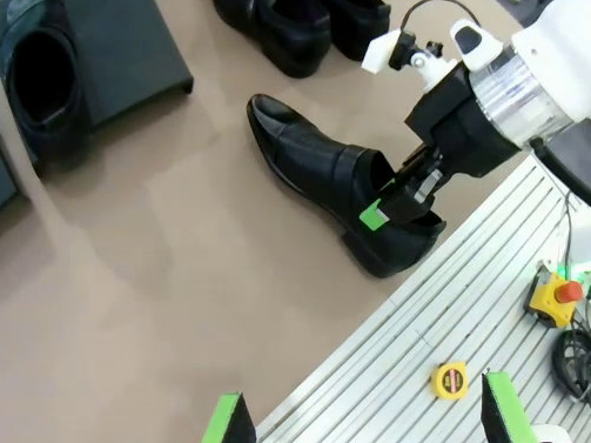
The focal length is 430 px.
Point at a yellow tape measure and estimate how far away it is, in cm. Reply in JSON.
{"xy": [451, 380], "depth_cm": 65.5}
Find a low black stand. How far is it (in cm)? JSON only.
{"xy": [148, 44], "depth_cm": 40.7}
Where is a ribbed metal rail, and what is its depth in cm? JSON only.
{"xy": [476, 289], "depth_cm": 73.4}
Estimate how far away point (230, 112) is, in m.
0.507
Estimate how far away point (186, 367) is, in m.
0.424
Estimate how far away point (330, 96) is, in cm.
56.2
